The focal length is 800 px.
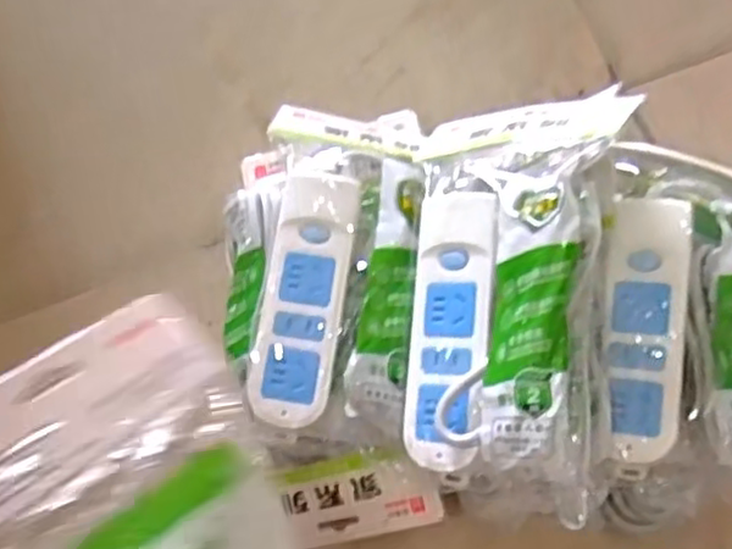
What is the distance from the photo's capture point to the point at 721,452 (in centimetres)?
48.7

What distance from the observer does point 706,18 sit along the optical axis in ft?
2.190

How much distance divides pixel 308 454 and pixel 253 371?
0.228 ft

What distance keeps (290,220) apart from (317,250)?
0.094 ft

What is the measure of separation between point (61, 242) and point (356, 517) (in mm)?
316

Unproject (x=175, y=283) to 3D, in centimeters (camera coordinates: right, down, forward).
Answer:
(-14.9, 0.7, 61.8)

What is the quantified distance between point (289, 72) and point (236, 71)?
0.145 feet

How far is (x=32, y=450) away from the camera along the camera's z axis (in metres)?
0.348

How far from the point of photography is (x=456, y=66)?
2.196 feet

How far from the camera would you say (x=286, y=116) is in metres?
0.599

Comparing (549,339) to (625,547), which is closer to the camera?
(549,339)

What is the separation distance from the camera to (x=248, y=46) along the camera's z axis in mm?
660

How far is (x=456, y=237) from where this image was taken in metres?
0.501

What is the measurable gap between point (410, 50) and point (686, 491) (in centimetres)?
39.6

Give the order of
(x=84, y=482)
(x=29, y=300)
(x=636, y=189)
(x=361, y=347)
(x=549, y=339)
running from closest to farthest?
(x=84, y=482) < (x=549, y=339) < (x=361, y=347) < (x=636, y=189) < (x=29, y=300)

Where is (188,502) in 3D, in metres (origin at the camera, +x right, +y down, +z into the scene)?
(-0.080, 0.103, 0.358)

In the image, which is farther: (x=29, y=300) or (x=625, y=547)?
(x=29, y=300)

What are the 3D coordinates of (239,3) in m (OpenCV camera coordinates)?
(-0.106, -0.228, 0.667)

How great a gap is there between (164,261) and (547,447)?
1.112ft

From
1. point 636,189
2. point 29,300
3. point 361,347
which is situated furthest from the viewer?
point 29,300

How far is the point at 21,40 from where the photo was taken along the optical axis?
657 millimetres

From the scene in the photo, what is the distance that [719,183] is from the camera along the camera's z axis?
1.852 ft

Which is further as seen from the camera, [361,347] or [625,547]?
[625,547]
